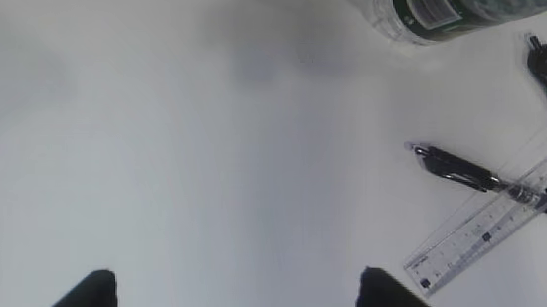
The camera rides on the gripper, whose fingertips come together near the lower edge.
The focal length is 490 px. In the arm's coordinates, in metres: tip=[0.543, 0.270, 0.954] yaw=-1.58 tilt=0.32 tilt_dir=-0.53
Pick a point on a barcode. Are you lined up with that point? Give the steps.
Barcode: pixel (430, 5)
Going straight down, the gripper lands at: (186, 199)
Error right in the image ~ 0.120 m
Error up in the image ~ 0.106 m
Image right, in the arm's axes = (cos(yaw), sin(yaw)) = (cos(-1.58), sin(-1.58)) = (-0.009, -1.000)
Image up, in the arm's axes = (-sin(yaw), cos(yaw)) = (1.000, -0.009)
Move = error right * image right + error up * image up = 0.120 * (-0.009, -1.000) + 0.106 * (1.000, -0.009) = (0.105, -0.121) m
New position = tip + move = (0.543, 0.270) + (0.105, -0.121) = (0.648, 0.149) m
Distance to move = sqrt(0.105**2 + (-0.121)**2) = 0.160 m
Lined up (within 0.02 m)? 0.160 >= 0.02, so no
